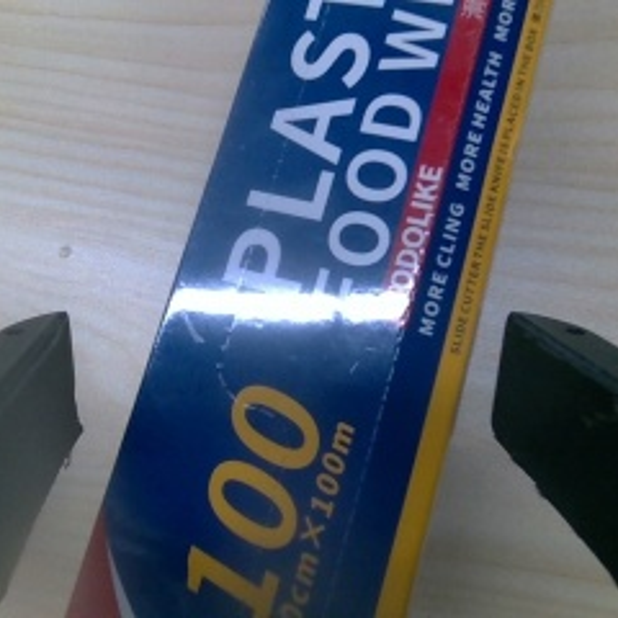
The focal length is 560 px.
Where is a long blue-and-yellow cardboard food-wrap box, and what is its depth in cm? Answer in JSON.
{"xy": [266, 508], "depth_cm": 8.6}
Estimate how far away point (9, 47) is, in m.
0.169
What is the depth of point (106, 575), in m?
0.089
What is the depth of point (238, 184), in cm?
9.6
